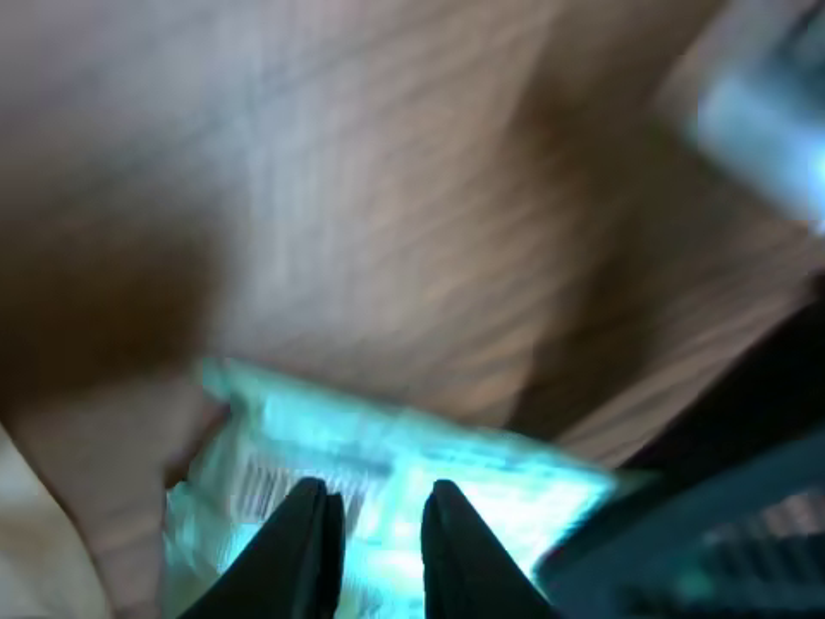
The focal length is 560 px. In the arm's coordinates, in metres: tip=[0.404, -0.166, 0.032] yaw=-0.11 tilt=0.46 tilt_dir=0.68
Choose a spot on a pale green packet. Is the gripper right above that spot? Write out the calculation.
Pale green packet: pixel (305, 430)
Going straight down, the gripper lands at: (339, 475)
Offset right in the picture ≈ -0.006 m
Offset up in the picture ≈ 0.008 m
Picture right, in the arm's axes = (cos(yaw), sin(yaw)) = (cos(-0.11), sin(-0.11)) = (0.994, -0.110)
Picture up, in the arm's axes = (-sin(yaw), cos(yaw)) = (0.110, 0.994)
Move = offset right × picture right + offset up × picture up = -0.006 × (0.994, -0.110) + 0.008 × (0.110, 0.994) = (-0.005, 0.009) m
New position = tip + move = (0.404, -0.166) + (-0.005, 0.009) = (0.399, -0.157) m
Distance to move = √((-0.005)² + 0.009²) = 0.010 m
Lined up (within 0.02 m)? 0.010 < 0.02, so yes
